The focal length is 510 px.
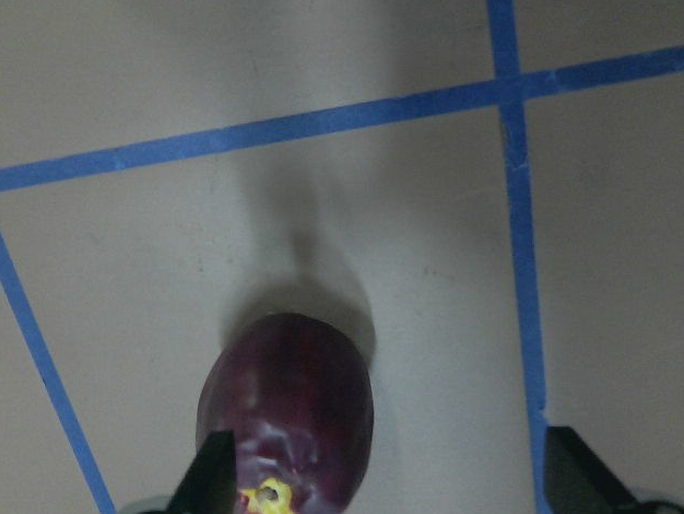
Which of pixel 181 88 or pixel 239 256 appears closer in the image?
pixel 181 88

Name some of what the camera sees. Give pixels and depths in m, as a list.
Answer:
- maroon apple (284,413): 0.187 m

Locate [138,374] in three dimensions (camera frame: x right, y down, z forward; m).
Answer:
(-0.102, 0.059, 0.255)

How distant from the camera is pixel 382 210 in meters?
0.22

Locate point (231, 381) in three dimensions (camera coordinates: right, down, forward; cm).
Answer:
(-4.3, 4.8, 19.8)

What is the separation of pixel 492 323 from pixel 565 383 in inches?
1.94

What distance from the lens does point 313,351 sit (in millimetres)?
202

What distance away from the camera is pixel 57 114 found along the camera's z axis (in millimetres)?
214

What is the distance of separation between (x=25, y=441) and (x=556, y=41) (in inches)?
12.61

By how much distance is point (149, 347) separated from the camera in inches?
9.81

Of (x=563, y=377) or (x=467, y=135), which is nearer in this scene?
(x=467, y=135)

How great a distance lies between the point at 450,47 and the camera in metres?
0.20

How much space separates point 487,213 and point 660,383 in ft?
0.40

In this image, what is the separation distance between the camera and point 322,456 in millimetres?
187

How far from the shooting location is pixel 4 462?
27.7 centimetres

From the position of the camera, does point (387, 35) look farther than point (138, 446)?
No

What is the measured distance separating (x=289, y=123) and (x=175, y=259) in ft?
0.27

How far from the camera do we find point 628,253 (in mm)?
221
